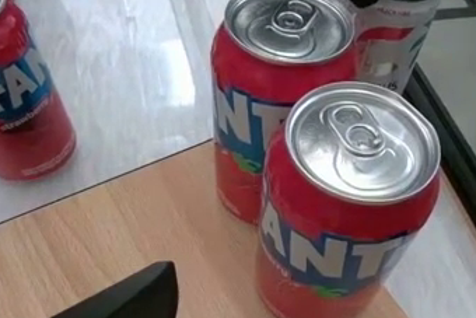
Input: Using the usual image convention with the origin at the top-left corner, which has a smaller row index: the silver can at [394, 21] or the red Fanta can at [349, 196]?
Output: the silver can
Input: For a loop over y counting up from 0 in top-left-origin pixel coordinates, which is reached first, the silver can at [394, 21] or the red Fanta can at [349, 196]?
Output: the silver can
